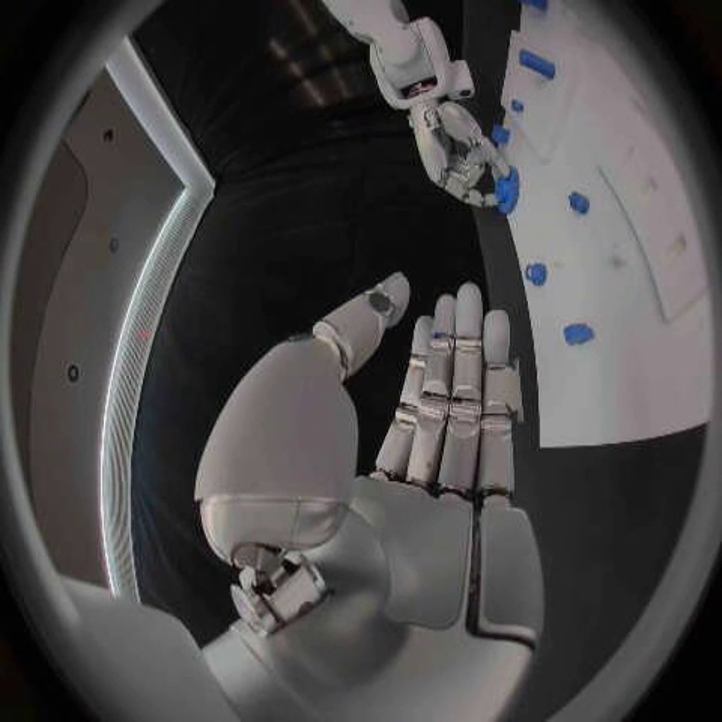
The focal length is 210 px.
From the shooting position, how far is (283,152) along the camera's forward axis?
1.194 m

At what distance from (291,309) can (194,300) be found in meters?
0.750

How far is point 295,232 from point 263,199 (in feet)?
1.529

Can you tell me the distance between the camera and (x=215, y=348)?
34.21 inches

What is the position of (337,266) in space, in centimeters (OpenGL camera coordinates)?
(-11.4, 32.5, -85.3)

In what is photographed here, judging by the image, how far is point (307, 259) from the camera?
2.949 feet

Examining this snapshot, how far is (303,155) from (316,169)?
25.1 centimetres

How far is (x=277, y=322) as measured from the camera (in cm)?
84.0

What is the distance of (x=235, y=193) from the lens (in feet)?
4.018

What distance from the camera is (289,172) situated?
113.6 cm

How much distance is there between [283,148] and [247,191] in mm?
383

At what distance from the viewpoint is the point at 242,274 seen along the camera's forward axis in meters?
0.957

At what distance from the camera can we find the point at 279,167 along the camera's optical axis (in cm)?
118.2

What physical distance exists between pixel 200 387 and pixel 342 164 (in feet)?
4.228

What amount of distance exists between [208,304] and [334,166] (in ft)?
3.308

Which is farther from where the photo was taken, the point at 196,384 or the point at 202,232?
the point at 202,232

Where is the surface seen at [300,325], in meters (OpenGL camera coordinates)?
(-0.261, 0.114, -0.812)

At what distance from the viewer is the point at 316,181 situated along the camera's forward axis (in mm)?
1049

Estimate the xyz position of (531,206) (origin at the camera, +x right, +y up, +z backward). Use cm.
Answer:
(21.4, 15.8, -18.2)
